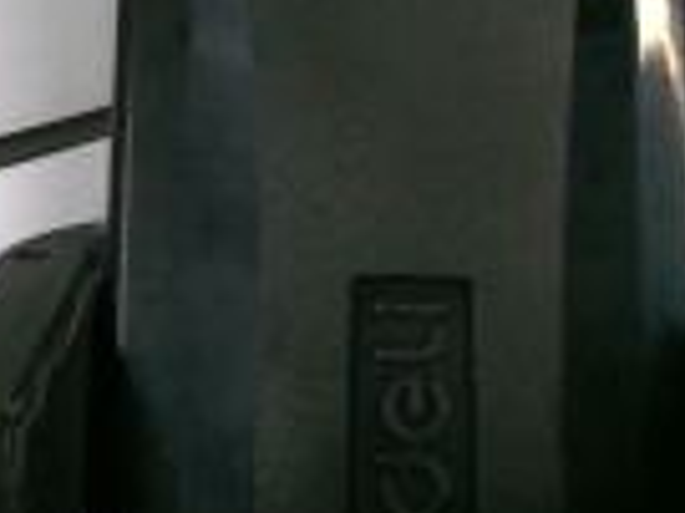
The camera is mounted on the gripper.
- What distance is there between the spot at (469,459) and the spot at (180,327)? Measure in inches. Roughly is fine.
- 1 in
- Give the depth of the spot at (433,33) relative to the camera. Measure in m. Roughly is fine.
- 0.08 m
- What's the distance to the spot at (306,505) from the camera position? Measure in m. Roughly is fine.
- 0.08 m
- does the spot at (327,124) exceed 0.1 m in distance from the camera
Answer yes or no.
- No
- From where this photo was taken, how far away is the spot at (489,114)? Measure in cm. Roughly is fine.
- 8 cm
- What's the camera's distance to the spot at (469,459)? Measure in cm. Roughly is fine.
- 8 cm
